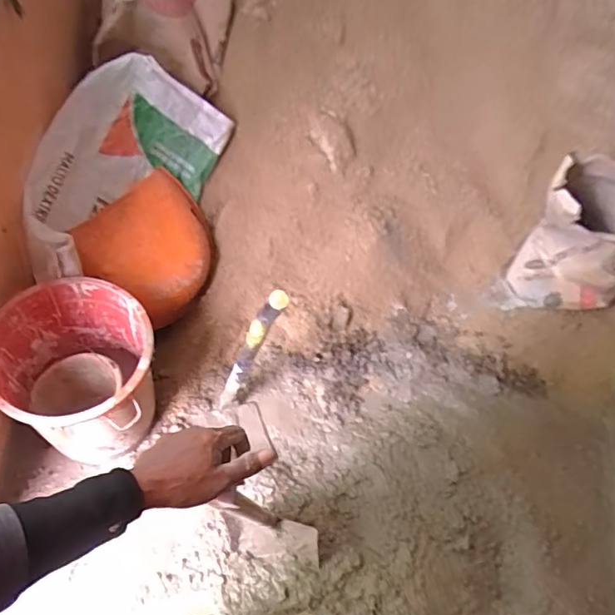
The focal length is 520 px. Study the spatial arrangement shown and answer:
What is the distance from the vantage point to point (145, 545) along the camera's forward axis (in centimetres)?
125.1

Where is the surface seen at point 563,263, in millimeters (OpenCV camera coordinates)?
(691, -102, 1583)

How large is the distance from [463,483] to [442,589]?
0.29 meters

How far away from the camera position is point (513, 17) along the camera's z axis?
5.292 feet

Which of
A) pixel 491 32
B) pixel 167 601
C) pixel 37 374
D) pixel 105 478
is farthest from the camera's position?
pixel 491 32

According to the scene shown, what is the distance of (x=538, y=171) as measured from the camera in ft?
5.70

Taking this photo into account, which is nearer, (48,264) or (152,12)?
(48,264)

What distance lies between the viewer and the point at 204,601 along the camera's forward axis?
1.21 metres

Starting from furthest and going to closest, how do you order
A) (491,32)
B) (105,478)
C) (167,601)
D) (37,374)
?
(491,32)
(37,374)
(167,601)
(105,478)

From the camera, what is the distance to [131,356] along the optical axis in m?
1.52

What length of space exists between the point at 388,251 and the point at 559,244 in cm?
47.6

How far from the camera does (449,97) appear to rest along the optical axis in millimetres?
1643

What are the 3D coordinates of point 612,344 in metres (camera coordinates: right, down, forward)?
(0.872, 0.125, 1.644)

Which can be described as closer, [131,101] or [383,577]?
[383,577]

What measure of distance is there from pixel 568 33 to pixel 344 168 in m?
0.66

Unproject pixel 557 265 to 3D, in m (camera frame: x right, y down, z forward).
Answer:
(0.679, -0.099, 1.594)

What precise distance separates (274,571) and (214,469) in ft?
3.00

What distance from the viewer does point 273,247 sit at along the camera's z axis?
1644 mm

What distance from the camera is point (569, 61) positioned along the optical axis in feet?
5.40

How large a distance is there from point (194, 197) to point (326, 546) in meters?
1.07

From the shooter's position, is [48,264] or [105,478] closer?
[105,478]

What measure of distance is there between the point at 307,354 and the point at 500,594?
32.90 inches

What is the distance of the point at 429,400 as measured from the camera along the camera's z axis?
1599 mm
